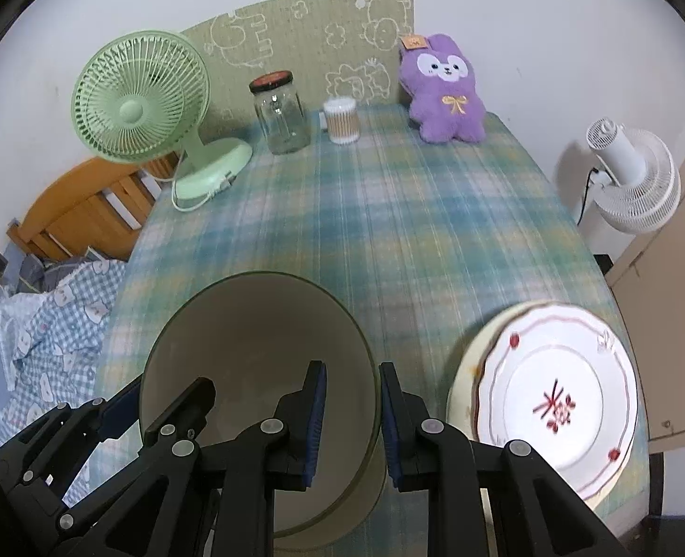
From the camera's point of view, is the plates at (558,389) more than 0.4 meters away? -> No
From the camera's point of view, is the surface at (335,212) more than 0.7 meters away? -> No
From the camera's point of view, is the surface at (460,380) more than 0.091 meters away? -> Yes
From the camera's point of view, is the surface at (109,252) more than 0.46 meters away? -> Yes
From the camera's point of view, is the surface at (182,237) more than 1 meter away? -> No
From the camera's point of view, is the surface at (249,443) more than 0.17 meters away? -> No
